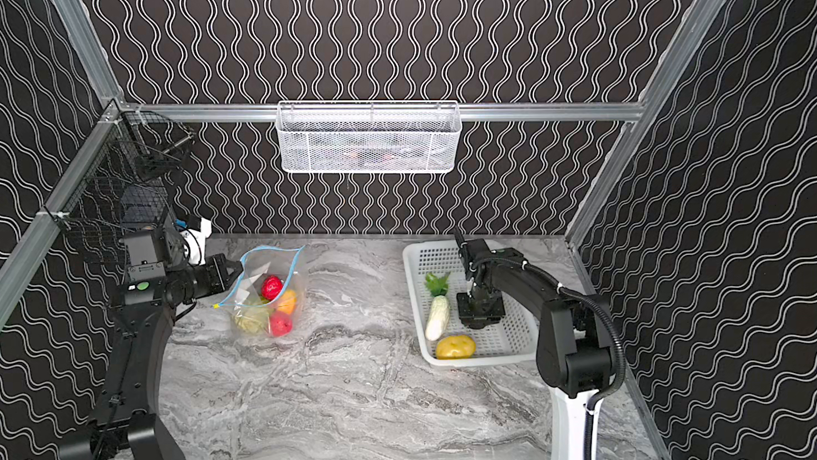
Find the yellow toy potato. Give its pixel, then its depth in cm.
(451, 347), 93.5 cm
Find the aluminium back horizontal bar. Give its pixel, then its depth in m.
(131, 113), 0.926 m
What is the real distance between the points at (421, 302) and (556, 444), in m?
0.486
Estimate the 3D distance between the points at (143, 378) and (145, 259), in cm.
21.6
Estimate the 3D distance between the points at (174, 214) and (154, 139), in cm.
23.6
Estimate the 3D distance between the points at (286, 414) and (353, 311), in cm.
30.7
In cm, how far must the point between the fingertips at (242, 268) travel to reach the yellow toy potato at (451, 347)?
48.5
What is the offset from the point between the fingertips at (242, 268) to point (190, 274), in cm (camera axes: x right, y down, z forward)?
-5.5, 1.3, -12.1
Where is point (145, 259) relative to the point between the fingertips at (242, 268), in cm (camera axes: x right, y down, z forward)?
-9.2, -0.7, -19.8
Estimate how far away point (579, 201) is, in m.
1.171
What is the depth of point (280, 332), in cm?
96.4
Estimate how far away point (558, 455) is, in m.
0.655
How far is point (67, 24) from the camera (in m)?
0.795
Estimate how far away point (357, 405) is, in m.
0.911
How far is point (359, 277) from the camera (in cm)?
114.2
